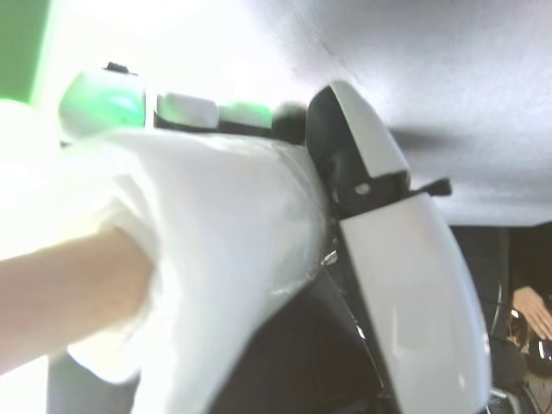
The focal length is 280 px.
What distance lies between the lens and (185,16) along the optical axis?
9.0cm

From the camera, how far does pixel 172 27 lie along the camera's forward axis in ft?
0.309

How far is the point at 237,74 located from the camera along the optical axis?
0.119 meters
